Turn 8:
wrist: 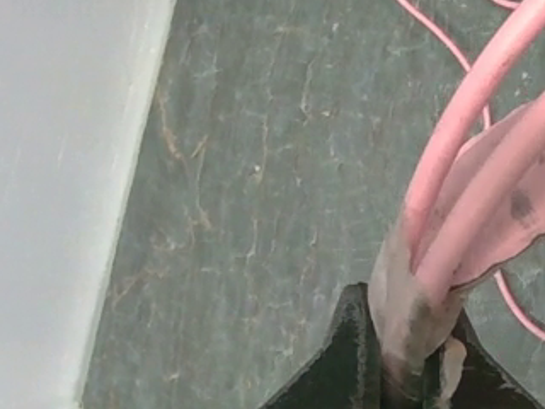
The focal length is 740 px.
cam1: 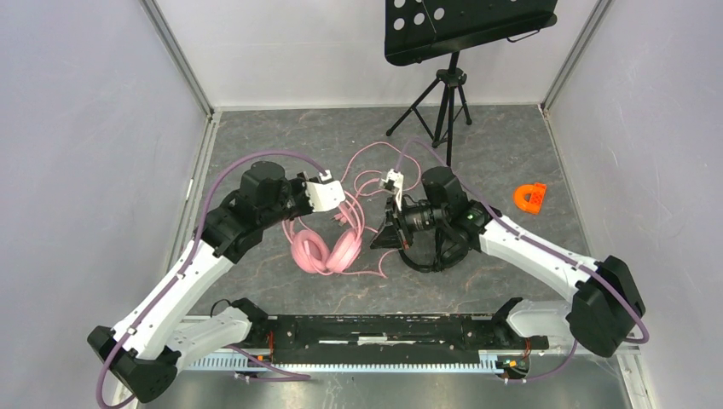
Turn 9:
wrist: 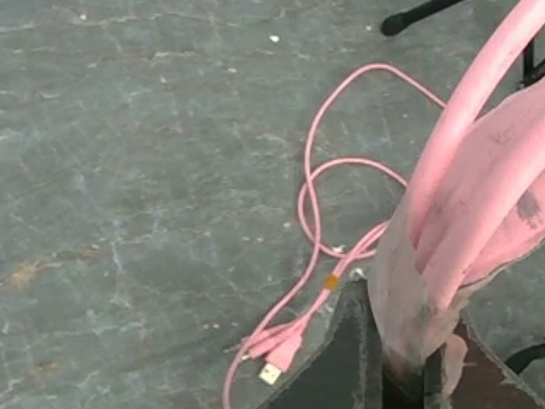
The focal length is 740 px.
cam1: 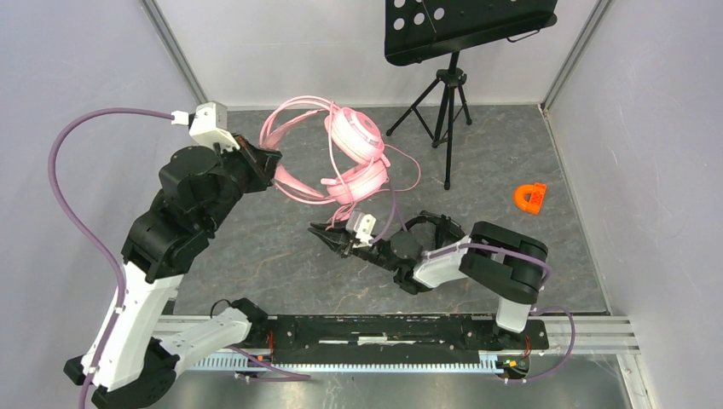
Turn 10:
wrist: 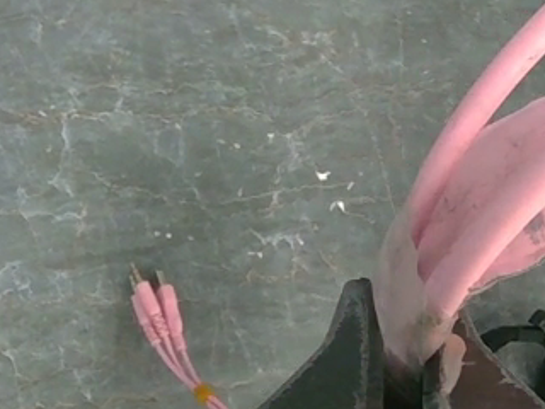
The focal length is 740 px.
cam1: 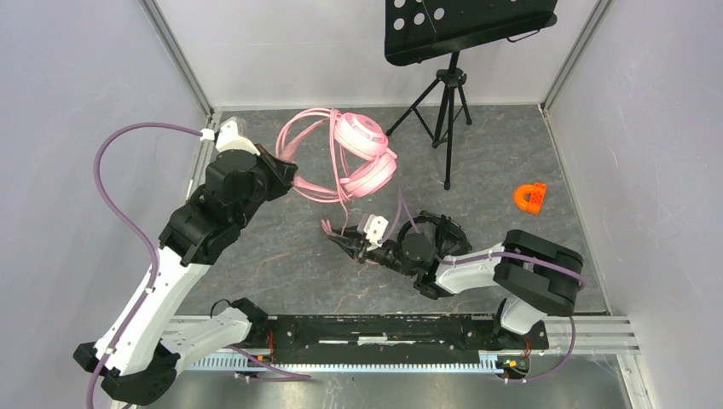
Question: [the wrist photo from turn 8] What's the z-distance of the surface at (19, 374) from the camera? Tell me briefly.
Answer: Approximately 73.9 centimeters.

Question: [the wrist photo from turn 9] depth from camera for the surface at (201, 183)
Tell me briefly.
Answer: Roughly 59.9 centimeters from the viewpoint.

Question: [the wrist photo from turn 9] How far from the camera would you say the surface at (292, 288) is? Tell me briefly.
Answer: That's 58.2 centimeters.

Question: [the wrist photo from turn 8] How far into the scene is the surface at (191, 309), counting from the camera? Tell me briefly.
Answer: Depth: 62.4 centimeters.

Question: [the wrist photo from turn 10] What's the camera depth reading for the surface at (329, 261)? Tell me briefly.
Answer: About 51.9 centimeters from the camera.

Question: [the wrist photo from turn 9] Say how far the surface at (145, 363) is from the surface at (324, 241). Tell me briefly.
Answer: About 16.8 centimeters apart.

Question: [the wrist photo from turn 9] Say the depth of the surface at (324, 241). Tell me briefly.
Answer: Depth: 60.6 centimeters.

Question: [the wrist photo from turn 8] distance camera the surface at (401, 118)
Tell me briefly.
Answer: Estimated at 46.3 centimeters.

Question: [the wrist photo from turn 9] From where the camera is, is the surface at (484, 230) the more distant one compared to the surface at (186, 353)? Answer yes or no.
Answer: No.

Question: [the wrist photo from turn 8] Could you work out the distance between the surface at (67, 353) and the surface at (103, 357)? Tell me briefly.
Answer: Roughly 5.3 centimeters in a straight line.

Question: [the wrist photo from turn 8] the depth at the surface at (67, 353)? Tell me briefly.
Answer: Estimated at 75.9 centimeters.

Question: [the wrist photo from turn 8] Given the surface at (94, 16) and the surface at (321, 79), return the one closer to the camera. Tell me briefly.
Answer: The surface at (321, 79) is the nearer one.

